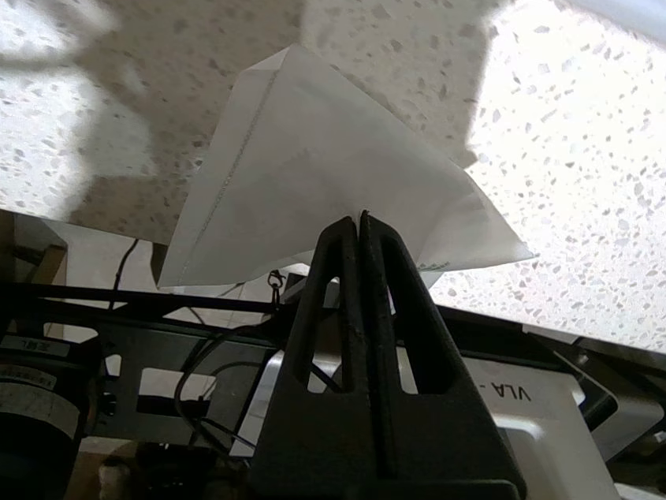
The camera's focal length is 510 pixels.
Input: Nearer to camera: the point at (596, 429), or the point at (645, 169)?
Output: the point at (645, 169)
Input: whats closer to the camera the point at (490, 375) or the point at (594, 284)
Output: the point at (594, 284)
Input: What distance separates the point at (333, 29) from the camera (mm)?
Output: ~155 mm
